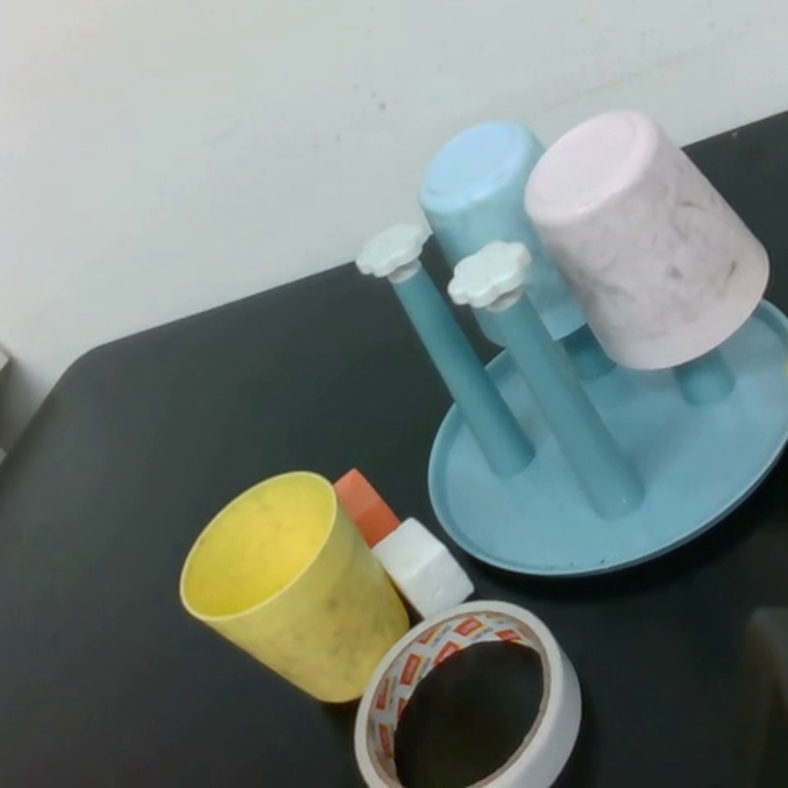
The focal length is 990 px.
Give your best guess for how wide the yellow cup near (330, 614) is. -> around 0.064 meters
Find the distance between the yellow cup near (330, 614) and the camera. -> around 0.377 meters
